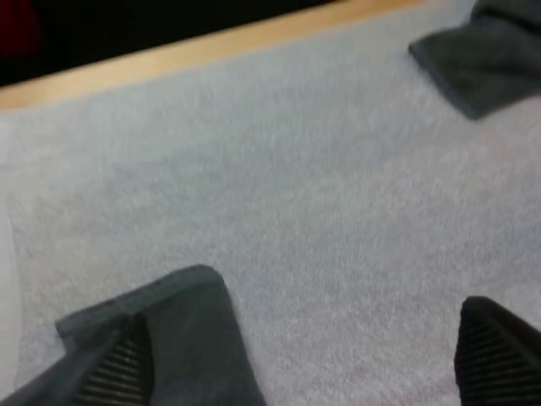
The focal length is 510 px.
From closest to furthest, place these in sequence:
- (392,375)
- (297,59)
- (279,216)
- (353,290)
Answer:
(392,375) → (353,290) → (279,216) → (297,59)

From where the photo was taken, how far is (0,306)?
47.5cm

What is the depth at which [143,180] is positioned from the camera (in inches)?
21.67

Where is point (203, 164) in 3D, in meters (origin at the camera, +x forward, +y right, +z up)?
(0.557, -0.084, 0.052)

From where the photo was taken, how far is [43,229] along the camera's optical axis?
1.714ft

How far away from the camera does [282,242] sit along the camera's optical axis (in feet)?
1.622

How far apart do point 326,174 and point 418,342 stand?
195 mm

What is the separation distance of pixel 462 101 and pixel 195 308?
14.43 inches

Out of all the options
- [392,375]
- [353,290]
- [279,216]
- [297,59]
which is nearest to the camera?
[392,375]

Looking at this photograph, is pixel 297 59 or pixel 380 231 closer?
pixel 380 231

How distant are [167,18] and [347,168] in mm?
606

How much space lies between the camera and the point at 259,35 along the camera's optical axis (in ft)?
2.220

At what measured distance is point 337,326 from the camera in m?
0.441

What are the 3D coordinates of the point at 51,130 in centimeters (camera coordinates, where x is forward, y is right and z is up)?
(59.9, -26.5, 9.4)

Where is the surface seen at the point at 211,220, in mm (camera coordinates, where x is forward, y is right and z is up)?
(515, -69, -8)

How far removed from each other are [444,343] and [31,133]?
49.6 cm

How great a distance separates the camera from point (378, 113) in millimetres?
577

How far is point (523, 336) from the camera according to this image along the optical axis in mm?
80

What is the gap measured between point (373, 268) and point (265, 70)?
0.962 feet

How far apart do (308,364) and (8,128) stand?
44.3cm

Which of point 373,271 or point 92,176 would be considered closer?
point 373,271

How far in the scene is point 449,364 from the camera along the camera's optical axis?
1.362 ft

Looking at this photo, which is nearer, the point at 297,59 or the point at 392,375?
the point at 392,375
